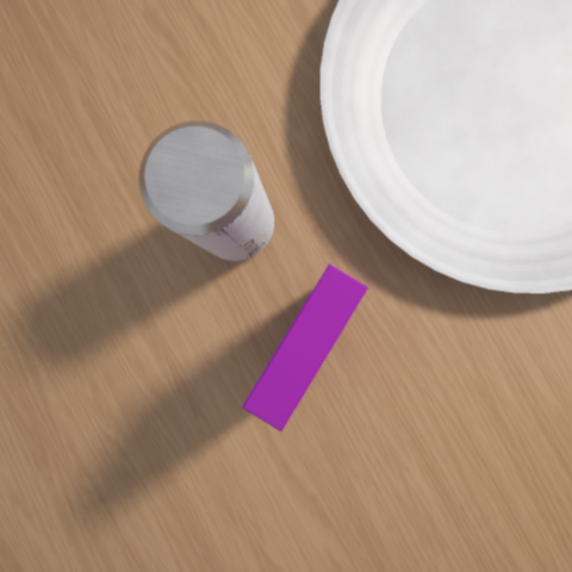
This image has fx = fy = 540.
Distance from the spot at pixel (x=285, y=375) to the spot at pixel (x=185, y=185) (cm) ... 9.6 cm
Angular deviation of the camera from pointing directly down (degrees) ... 4 degrees
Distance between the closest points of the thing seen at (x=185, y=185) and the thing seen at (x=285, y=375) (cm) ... 4.6 cm
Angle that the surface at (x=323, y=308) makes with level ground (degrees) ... 0 degrees
